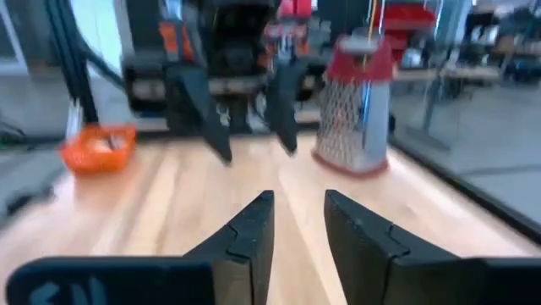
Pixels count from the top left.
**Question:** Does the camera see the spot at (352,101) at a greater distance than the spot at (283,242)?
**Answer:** yep

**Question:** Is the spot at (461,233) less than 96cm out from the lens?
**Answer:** yep

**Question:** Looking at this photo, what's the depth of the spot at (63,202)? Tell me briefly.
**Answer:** About 44.9cm from the camera.

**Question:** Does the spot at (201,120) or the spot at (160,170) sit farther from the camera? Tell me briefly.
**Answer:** the spot at (160,170)

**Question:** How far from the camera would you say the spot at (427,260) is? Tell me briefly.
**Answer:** The camera is 5.6cm from the spot at (427,260).

